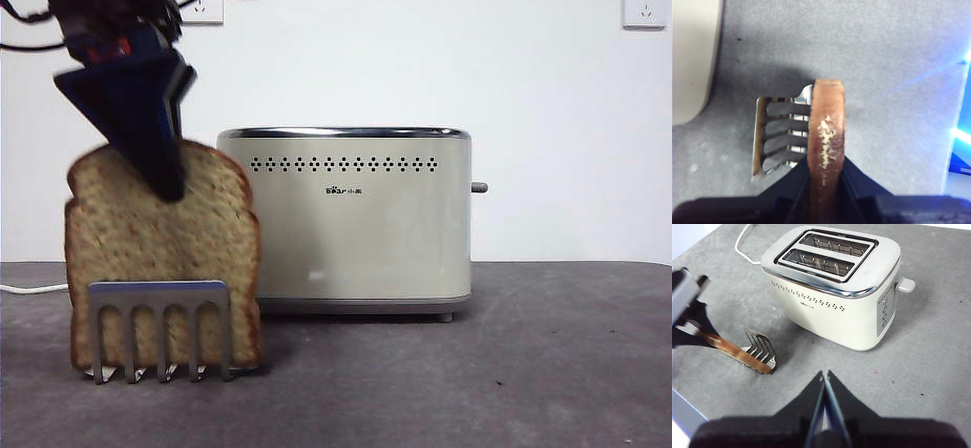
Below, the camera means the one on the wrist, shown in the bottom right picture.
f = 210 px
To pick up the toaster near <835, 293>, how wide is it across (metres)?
0.288 metres
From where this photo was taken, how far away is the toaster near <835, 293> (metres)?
0.326 metres
